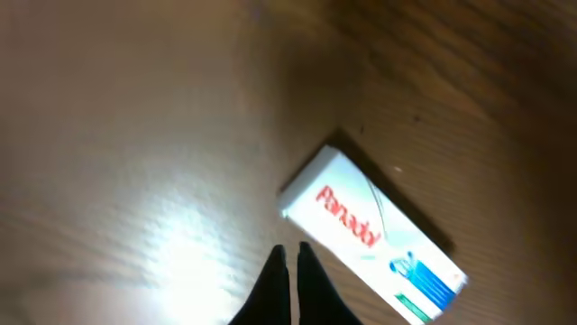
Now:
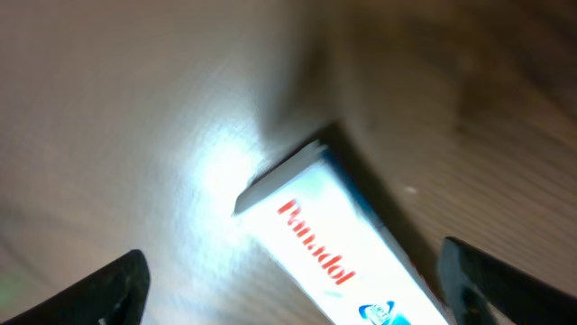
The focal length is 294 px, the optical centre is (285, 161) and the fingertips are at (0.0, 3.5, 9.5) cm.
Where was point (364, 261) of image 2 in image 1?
[386, 224]
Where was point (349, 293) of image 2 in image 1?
[379, 254]
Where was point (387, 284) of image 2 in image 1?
[405, 240]
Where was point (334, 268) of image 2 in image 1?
[365, 235]
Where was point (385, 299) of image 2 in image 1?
[405, 251]
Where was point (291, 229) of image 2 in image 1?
[328, 210]
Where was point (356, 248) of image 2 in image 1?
[378, 216]
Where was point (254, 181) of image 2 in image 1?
[285, 183]
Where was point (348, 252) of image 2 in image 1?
[373, 219]
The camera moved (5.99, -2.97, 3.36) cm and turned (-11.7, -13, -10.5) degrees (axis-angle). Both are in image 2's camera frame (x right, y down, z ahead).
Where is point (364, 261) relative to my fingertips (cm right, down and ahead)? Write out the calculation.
In image 1: (386, 224)
Lens distortion: small
Without the rotation = (386, 224) rotated by (11.7, 13, 10.5) degrees = (454, 191)
Disparity in x = 454 − 364 = 90 px
Pixels from centre = 454 − 285 = 169 px
Depth = (focal length × move right − pixels from centre × move ahead) ÷ disparity = (294 × 5.99 − 169 × 3.36) ÷ 90 = (1761.06 − 567.84) ÷ 90 = 1193.22 ÷ 90 = 13.3 cm
Right of the camera = (x − centre x) × depth ÷ focal length = (364 − 285) × 13.3 ÷ 294 = 3.6 cm
Down from the camera = (y − centre y) × depth ÷ focal length = (261 − 161) × 13.3 ÷ 294 = 4.5 cm
Offset = (right, down, depth) − fingertips = (3.6, 4.5, 13.3) − (0.0, 3.5, 9.5) = (3.6, 1.0, 3.8) cm
Between the fingers? no
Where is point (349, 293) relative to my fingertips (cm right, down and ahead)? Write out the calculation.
In image 1: (379, 254)
Lens distortion: small
Without the rotation = (379, 254) rotated by (11.7, 13, 10.5) degrees = (438, 219)
Disparity in x = 438 − 349 = 89 px
Pixels from centre = 438 − 285 = 153 px
Depth = (focal length × move right − pixels from centre × move ahead) ÷ disparity = (294 × 5.99 − 153 × 3.36) ÷ 89 = (1761.06 − 514.08) ÷ 89 = 1246.98 ÷ 89 = 14.0 cm
Right of the camera = (x − centre x) × depth ÷ focal length = (349 − 285) × 14.0 ÷ 294 = 3.0 cm
Down from the camera = (y − centre y) × depth ÷ focal length = (293 − 161) × 14.0 ÷ 294 = 6.3 cm
Offset = (right, down, depth) − fingertips = (3.0, 6.3, 14.0) − (0.0, 3.5, 9.5) = (3.0, 2.8, 4.5) cm
Between the fingers? no
